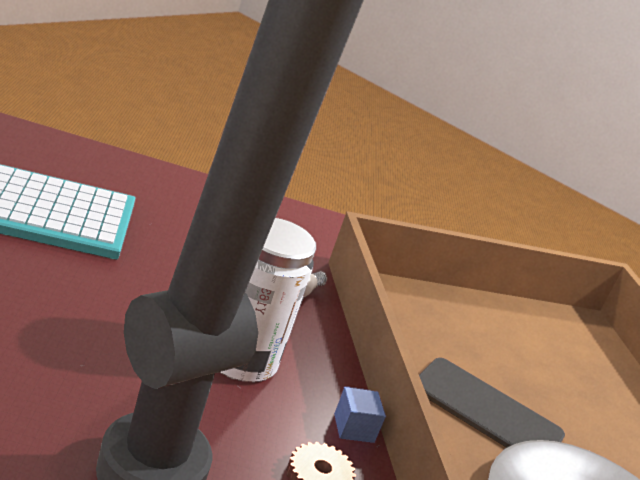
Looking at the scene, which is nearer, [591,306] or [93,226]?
[93,226]

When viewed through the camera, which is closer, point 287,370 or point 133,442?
point 133,442

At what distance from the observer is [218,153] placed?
0.565 metres

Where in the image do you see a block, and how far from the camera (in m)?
(359, 415), 0.819 m

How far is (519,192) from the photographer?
3978 millimetres

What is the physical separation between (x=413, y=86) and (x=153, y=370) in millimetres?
4091

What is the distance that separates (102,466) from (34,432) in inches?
3.04

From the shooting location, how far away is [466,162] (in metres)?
4.104

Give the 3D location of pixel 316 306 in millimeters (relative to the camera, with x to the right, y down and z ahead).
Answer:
(-4, 76, 1015)

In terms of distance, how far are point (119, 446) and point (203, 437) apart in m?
0.070

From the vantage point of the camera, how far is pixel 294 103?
0.525 meters

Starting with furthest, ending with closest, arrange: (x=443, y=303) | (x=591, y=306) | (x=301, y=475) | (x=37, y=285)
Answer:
(x=591, y=306) > (x=443, y=303) > (x=37, y=285) > (x=301, y=475)

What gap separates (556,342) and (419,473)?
0.402m

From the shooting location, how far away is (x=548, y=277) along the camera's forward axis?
116.7 cm

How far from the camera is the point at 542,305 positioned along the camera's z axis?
117.4cm

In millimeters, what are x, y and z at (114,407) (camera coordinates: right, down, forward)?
(-179, 146, 779)

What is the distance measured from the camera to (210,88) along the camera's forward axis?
394.9 cm

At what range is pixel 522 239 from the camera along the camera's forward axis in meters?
3.547
